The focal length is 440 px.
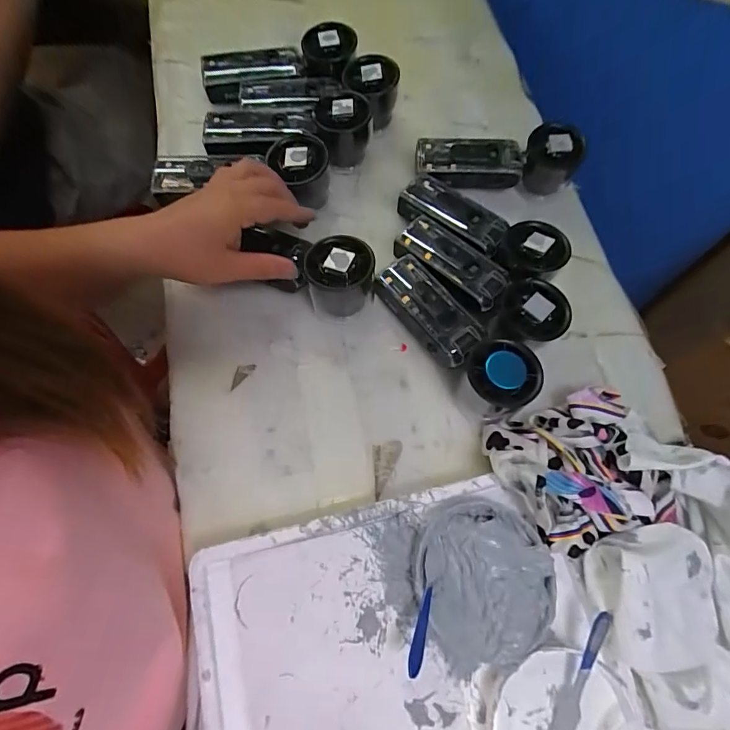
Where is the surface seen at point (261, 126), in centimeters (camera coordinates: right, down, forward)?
(-10.5, -24.0, 44.7)

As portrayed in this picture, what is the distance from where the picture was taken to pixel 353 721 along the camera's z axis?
281 millimetres

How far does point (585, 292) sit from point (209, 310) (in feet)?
1.199

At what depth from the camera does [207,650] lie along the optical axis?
0.934 ft

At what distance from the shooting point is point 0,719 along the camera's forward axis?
0.527ft

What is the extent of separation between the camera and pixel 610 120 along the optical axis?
88.3cm

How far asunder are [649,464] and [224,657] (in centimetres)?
32.0

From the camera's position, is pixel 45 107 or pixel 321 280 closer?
pixel 321 280

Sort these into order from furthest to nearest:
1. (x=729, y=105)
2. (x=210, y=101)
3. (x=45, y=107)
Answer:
(x=729, y=105) → (x=45, y=107) → (x=210, y=101)

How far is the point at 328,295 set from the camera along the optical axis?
37.2 cm

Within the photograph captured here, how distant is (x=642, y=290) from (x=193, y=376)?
59.93 inches

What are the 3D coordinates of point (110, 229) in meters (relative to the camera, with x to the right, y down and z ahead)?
(-0.196, -0.104, 0.341)

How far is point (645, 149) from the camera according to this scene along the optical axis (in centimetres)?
97.7

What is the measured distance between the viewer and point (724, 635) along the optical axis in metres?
0.317

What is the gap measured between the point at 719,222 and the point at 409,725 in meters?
1.441

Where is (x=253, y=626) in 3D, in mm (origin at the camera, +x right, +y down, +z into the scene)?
(-74, 174, 296)

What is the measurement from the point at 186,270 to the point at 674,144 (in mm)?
1103

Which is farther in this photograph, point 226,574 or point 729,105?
point 729,105

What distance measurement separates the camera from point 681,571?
31.1 centimetres

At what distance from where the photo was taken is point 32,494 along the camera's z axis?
0.201 meters

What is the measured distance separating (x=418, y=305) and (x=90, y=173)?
624 millimetres

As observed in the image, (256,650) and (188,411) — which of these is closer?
(256,650)

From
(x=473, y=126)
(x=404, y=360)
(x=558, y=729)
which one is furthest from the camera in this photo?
(x=473, y=126)
